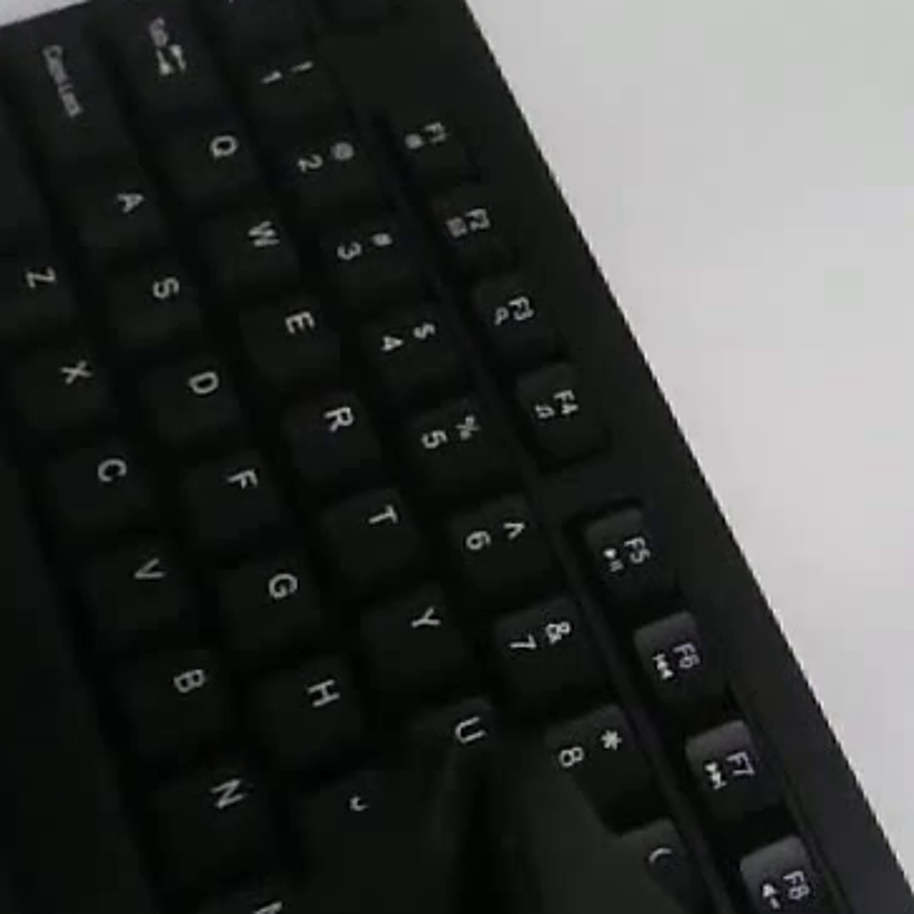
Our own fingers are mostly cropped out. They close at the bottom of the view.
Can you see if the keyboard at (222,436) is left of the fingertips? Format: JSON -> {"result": true}
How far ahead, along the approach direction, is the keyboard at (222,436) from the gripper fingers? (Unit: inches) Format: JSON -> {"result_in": 4.0}
